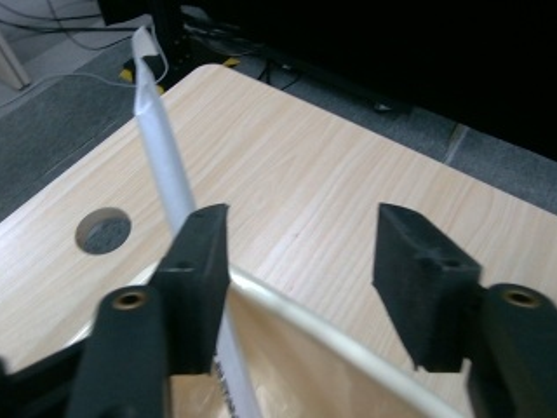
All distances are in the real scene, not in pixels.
The distance separating pixel 9,87 and pixel 202,396 is roughly 160 cm.
Pixel 343,316 has a depth from the camera of 30 cm.
Comparing pixel 289,323 with pixel 526,213, the object at greater depth is pixel 526,213.
From where the picture was taken, pixel 202,396 is about 25 cm away.
